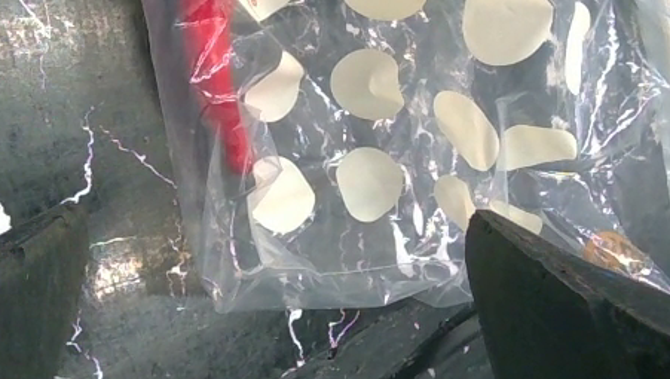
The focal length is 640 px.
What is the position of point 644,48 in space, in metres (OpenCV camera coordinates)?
(0.108, -0.050, 0.231)

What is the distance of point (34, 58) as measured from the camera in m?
0.195

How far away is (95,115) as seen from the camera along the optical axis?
8.18 inches

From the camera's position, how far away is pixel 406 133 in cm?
23.8

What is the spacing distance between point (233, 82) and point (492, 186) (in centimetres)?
9.9

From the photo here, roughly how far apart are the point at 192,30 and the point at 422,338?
19.3cm

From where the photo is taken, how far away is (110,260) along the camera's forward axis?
0.212 m

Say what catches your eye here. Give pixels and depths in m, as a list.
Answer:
- bag [440, 81]: 0.216 m

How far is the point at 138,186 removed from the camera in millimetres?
218

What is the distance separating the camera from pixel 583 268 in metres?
0.109

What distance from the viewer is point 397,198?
10.00 inches

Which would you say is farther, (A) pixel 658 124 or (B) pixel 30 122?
(A) pixel 658 124

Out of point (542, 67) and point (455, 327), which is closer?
point (542, 67)

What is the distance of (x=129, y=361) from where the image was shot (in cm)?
21.6

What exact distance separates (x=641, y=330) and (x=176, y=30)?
5.61 inches

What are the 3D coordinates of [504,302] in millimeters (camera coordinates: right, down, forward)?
(32, 22, 129)

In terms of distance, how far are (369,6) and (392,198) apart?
0.077 meters

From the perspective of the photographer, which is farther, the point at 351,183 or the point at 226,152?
the point at 351,183
